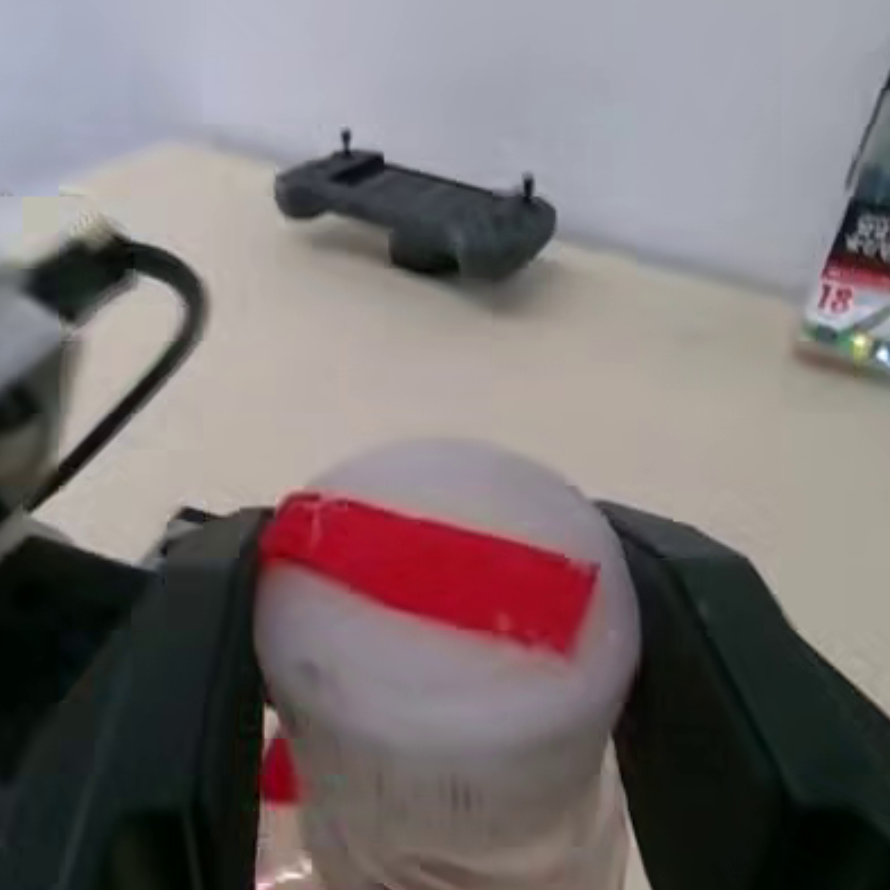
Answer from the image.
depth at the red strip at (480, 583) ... 7.9 cm
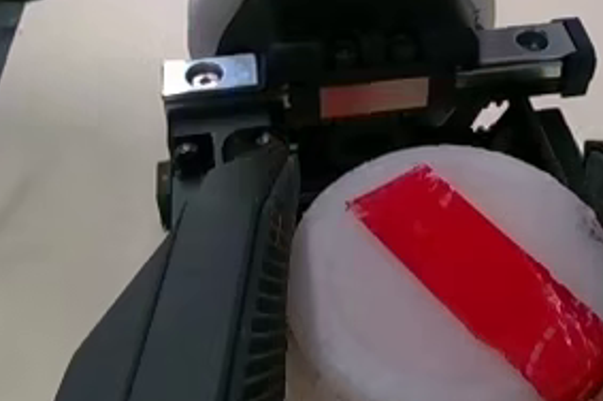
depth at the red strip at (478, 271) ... 8.8 cm
